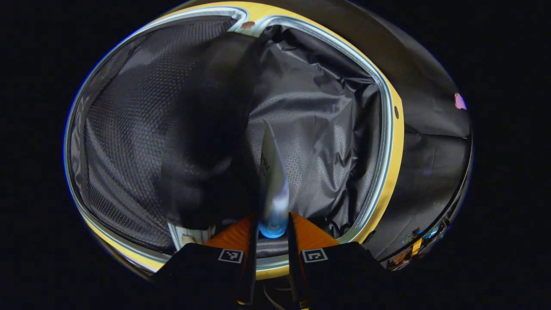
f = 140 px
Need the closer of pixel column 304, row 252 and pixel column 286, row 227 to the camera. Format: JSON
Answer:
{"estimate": "pixel column 304, row 252"}
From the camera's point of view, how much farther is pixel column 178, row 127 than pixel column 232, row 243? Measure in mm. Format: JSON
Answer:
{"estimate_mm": 29}
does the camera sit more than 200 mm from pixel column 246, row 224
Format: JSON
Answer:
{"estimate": false}
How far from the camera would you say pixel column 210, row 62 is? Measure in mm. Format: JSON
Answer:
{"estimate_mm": 98}
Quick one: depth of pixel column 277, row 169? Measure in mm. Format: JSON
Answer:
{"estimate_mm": 104}
